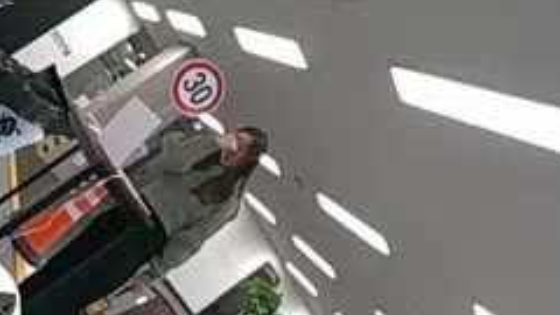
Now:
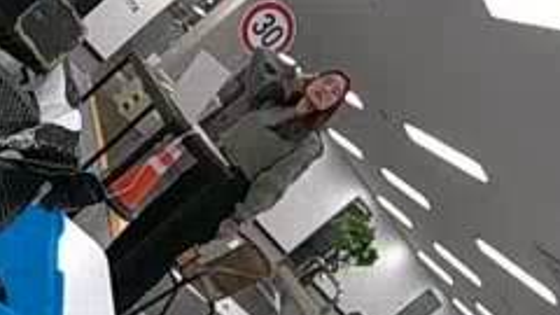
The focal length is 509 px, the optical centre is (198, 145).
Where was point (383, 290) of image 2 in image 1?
out of view
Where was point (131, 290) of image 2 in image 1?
out of view
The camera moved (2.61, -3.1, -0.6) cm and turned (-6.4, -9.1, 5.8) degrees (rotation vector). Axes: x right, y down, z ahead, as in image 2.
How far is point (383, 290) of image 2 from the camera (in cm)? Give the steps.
Match in image 1: out of view, so can't triangulate
Estimated depth ≈ 797.8 cm
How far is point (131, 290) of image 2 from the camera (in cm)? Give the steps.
Match in image 1: out of view, so can't triangulate
Estimated depth ≈ 234.2 cm
